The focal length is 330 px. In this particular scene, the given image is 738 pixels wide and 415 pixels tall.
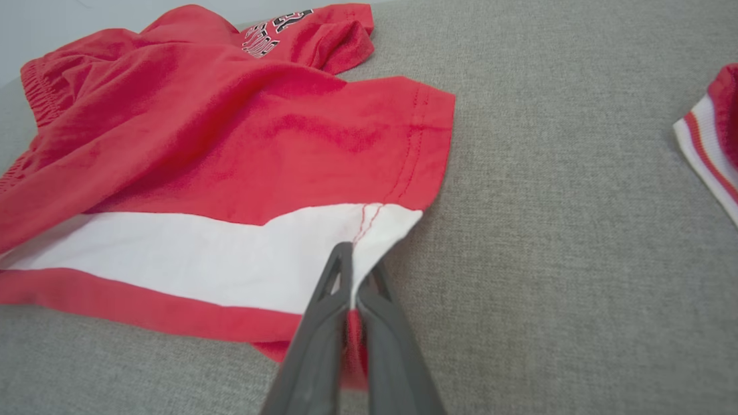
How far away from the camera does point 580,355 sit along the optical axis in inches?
3.91

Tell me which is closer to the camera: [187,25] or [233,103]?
[233,103]

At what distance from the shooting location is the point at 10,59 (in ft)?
2.20

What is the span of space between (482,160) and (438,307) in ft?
0.22

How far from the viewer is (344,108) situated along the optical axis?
0.17 m

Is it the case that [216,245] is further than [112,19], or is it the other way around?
[112,19]

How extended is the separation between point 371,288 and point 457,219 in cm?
6.3

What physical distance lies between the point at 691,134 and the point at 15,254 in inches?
12.71

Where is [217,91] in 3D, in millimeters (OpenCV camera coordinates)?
(-76, -58, 165)

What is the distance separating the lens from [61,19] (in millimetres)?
559

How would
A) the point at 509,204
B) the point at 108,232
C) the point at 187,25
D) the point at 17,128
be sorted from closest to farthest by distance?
the point at 509,204 < the point at 108,232 < the point at 187,25 < the point at 17,128

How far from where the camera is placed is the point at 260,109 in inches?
6.74

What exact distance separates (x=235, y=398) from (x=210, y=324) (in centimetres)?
2.9

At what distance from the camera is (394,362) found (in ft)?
0.20

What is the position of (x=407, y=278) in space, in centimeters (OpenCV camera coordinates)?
(1.5, 2.7, 12.3)

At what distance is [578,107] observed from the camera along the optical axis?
0.15 m

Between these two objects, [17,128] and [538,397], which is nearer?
[538,397]

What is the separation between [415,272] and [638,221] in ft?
0.27

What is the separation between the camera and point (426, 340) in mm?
111

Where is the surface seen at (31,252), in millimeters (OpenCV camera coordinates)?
(-179, 23, 163)

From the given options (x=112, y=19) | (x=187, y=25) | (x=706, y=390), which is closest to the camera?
(x=706, y=390)

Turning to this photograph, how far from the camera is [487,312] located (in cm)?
11.2

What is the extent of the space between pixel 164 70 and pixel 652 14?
11.60 inches
